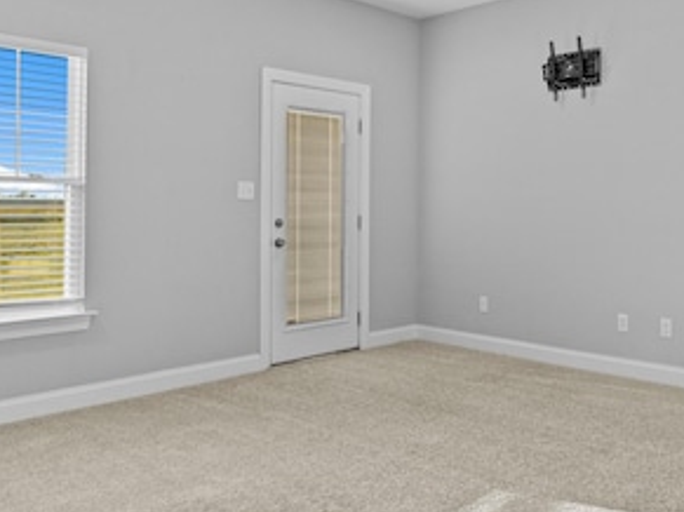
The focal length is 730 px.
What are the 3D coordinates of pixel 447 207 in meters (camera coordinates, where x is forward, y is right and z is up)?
(5.91, 0.89, 0.40)

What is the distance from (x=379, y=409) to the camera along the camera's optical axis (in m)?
4.14

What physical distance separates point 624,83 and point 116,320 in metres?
3.53

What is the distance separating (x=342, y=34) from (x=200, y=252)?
6.54 ft

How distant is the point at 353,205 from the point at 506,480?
3.06 meters

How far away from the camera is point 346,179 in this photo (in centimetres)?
566

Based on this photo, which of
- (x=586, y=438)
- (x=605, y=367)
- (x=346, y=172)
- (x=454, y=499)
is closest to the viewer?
(x=454, y=499)

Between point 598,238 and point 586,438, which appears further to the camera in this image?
point 598,238

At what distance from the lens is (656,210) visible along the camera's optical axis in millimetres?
4465

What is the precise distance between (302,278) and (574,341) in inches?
79.5

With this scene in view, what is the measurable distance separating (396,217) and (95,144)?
2.47m

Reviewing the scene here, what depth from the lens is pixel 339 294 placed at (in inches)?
224

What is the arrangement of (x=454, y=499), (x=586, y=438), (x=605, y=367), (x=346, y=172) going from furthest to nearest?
(x=346, y=172) > (x=605, y=367) > (x=586, y=438) > (x=454, y=499)

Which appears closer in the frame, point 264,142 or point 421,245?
point 264,142

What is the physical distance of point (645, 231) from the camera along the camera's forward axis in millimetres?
4546

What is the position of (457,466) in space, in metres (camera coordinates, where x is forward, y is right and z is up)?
(3.20, 0.52, -0.91)

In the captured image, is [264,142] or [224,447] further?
[264,142]

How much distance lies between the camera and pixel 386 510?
2.78m

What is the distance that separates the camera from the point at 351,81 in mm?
5574

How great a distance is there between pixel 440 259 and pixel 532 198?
1044mm

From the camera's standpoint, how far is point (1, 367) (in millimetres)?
4140

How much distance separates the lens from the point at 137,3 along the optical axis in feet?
14.7

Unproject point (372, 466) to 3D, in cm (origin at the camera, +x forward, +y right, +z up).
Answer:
(327, 15, -91)
